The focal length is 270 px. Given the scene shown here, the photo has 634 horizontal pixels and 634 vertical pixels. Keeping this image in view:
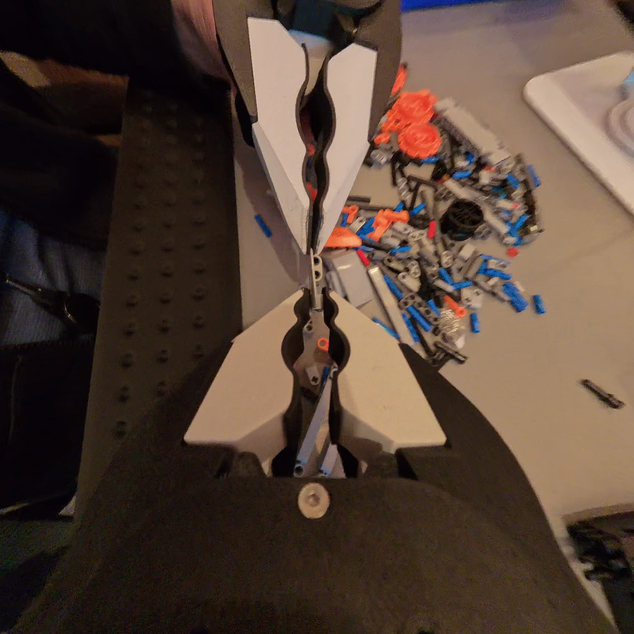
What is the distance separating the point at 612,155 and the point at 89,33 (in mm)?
484

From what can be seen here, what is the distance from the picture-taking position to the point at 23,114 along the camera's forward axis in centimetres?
17.7

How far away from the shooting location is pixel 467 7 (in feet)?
1.130

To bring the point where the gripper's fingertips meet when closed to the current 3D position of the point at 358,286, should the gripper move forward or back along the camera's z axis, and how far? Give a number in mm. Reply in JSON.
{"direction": "forward", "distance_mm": 55}

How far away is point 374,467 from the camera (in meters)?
0.058

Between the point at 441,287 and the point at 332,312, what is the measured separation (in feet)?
0.427

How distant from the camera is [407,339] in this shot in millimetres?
198

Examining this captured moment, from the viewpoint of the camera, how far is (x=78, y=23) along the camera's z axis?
0.212 m

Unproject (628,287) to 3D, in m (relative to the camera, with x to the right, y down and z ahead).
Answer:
(0.259, -0.025, 0.221)

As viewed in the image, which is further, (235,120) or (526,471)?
(235,120)

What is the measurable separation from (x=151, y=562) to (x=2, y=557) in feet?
1.140

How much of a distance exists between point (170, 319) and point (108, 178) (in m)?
0.163

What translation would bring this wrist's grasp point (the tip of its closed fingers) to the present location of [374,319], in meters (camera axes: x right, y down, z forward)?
(0.044, 0.017, 0.055)

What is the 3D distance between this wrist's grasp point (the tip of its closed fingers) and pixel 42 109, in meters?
0.268

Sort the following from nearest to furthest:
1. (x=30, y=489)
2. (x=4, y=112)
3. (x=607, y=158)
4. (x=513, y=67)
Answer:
(x=4, y=112) < (x=30, y=489) < (x=607, y=158) < (x=513, y=67)

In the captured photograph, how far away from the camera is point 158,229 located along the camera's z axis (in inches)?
8.26

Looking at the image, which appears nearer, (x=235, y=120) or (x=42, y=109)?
(x=42, y=109)

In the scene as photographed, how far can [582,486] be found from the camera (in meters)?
0.175

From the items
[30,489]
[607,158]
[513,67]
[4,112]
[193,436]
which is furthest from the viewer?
[513,67]

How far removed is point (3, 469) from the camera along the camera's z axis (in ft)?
0.545

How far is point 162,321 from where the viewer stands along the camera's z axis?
18.7 cm

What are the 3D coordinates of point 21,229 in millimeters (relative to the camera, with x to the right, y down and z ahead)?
(-196, -58, 176)

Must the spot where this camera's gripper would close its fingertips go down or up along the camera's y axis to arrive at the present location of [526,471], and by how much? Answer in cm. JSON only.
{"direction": "down", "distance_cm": 11.8}

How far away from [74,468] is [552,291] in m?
0.424

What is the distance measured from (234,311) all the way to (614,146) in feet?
1.318

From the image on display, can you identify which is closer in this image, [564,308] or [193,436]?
[193,436]

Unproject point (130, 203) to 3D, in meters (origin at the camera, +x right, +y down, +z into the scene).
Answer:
(-0.152, -0.092, 0.217)
